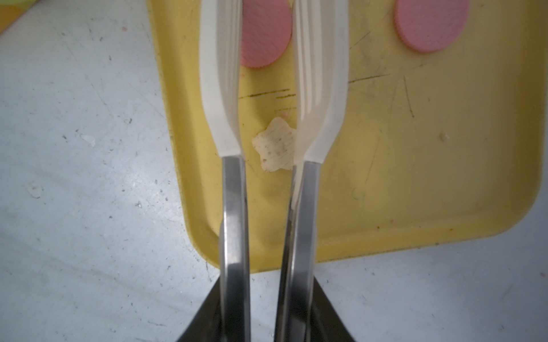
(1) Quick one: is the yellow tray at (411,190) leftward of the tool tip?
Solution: nope
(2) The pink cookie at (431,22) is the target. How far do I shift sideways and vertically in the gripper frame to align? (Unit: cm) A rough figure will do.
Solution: right by 9; up by 11
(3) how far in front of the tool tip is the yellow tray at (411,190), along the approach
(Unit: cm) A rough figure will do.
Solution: 5
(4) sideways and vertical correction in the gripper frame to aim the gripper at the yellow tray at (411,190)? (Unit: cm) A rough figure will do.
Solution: right by 9; up by 2
